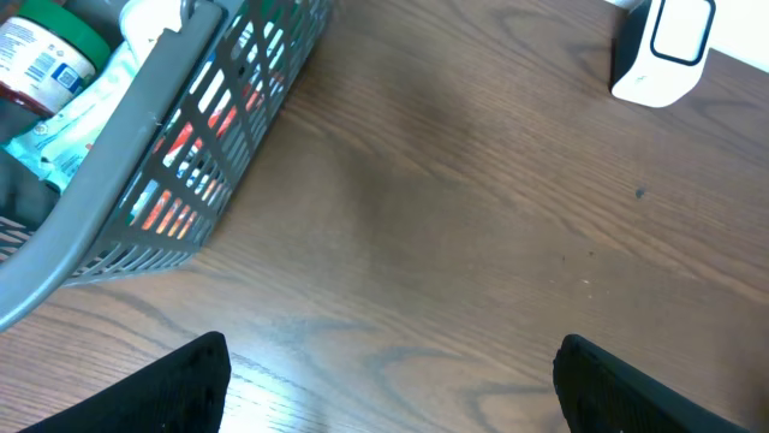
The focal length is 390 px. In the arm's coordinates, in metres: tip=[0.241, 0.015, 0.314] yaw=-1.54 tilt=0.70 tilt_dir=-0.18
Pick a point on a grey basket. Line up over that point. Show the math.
Grey basket: pixel (124, 226)
Going straight down, the gripper lands at: (329, 317)
Gap right in the picture: about -0.114 m
Gap up in the picture: about 0.049 m
Picture right, in the arm's axes = (cos(yaw), sin(yaw)) = (cos(-1.54), sin(-1.54)) = (0.031, -1.000)
Picture up, in the arm's axes = (-sin(yaw), cos(yaw)) = (1.000, 0.031)
Move = gap right * picture right + gap up * picture up = -0.114 * (0.031, -1.000) + 0.049 * (1.000, 0.031) = (0.045, 0.116) m
Goal = tip + move = (0.241, 0.015) + (0.045, 0.116) = (0.286, 0.131) m
Distance to move = sqrt(0.045^2 + 0.116^2) = 0.124 m
Lined up before moving (within 0.02 m)? 0.124 >= 0.02, so no
